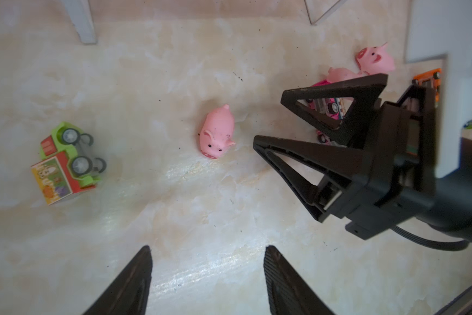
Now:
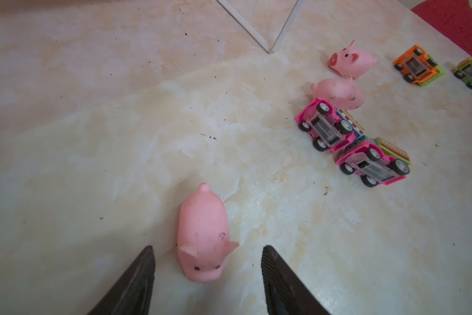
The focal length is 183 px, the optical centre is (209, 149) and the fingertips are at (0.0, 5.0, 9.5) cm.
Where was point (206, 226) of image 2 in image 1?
[222, 127]
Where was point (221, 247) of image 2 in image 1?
[225, 141]
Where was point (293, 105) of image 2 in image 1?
[308, 79]
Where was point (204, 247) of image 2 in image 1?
[217, 136]
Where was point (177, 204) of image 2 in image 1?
[205, 112]
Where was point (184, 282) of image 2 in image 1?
[197, 153]
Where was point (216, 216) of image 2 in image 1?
[229, 125]
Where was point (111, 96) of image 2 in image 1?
[178, 15]
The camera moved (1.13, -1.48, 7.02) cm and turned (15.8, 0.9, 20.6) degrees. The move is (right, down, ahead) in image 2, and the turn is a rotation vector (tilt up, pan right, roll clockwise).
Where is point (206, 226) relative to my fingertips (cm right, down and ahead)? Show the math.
Match in image 1: (222, 127)
Lens distortion: small, but non-square pixels can throw off triangulation
Depth ≈ 10.1 cm
Right of the camera ≈ -0.2 cm
Down from the camera ≈ 4.0 cm
From the fingertips = (right, down, depth) - fingertips = (-0.2, 4.0, 10.1) - (0.0, 5.0, 9.5) = (-0.2, -1.0, 0.6) cm
Is that point where the fingertips would close? maybe
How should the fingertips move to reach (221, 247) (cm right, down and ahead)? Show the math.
Match in image 1: (225, 141)
Lens distortion: small, but non-square pixels can throw off triangulation
Depth ≈ 9.9 cm
Right of the camera ≈ 0.6 cm
Down from the camera ≈ 5.0 cm
From the fingertips = (right, down, depth) - fingertips = (0.6, 5.0, 9.9) - (0.0, 5.0, 9.5) = (0.6, 0.0, 0.4) cm
Is that point where the fingertips would close? yes
